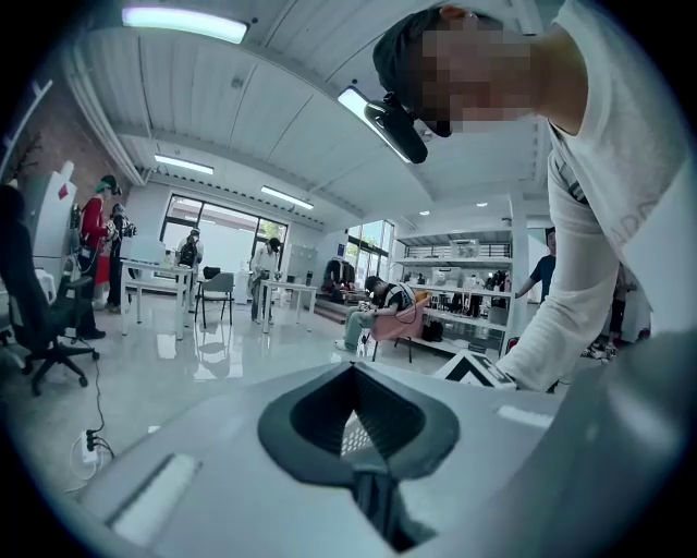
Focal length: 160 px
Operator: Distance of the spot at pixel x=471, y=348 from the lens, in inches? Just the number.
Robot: 69
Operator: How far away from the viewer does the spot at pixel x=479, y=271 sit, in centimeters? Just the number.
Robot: 234
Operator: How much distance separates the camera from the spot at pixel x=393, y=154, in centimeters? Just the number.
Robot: 209
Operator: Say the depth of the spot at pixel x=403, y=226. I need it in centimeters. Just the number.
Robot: 619
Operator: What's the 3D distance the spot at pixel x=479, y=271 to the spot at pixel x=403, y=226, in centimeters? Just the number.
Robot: 435
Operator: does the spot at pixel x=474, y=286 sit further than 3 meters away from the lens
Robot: No
